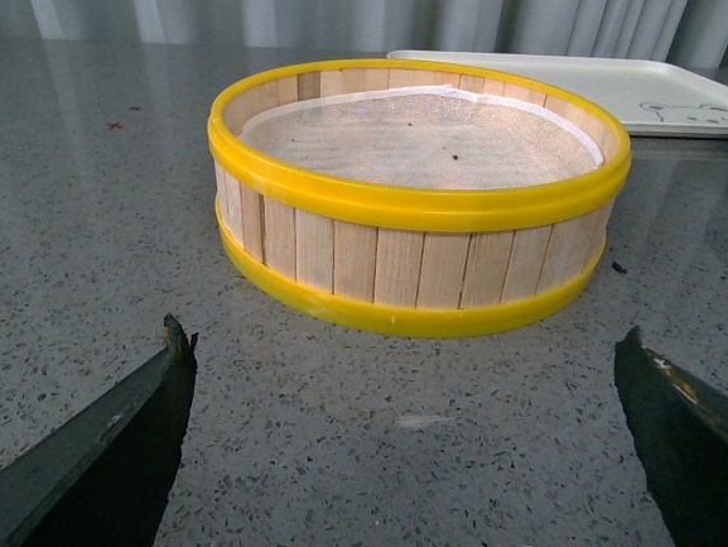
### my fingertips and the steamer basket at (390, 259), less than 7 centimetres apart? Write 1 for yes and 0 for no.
0

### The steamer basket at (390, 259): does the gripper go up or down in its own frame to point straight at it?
down

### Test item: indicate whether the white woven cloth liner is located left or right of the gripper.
right

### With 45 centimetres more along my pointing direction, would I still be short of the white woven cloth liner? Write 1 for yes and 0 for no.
0

